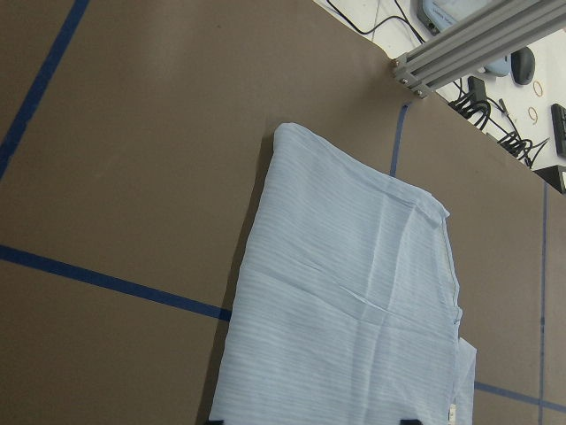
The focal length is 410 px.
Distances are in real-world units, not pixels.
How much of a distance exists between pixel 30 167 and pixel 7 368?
147 millimetres

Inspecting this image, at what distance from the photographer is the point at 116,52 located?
36.8 centimetres

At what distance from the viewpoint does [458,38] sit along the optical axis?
1.628 feet

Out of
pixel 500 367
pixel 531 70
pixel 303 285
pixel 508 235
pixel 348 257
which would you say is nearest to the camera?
pixel 303 285

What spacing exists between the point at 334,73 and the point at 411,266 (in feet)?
0.868

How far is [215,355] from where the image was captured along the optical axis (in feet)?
1.220

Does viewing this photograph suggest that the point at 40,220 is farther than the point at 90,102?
No

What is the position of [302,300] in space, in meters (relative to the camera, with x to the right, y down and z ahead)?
(0.019, 0.089, 0.426)

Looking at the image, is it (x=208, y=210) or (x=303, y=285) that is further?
(x=303, y=285)

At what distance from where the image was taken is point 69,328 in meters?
0.312

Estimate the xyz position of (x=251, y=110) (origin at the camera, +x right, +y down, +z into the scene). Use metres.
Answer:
(-0.034, -0.112, 0.440)

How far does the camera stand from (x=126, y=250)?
1.131 ft

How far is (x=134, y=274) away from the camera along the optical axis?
34.5 cm

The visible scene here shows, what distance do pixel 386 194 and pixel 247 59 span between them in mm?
240

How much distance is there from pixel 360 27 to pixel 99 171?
558 millimetres

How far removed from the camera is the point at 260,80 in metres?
0.453

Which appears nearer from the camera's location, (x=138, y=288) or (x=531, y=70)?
(x=138, y=288)

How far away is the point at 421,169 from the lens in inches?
22.98

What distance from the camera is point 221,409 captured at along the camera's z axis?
0.364 metres

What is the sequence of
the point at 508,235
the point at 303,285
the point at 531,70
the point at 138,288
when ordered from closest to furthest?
the point at 138,288, the point at 303,285, the point at 508,235, the point at 531,70

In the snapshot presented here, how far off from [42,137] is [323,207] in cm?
28.2

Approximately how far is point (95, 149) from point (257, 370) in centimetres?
24.6

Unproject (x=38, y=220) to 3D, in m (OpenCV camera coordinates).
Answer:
(-0.187, 0.004, 0.313)
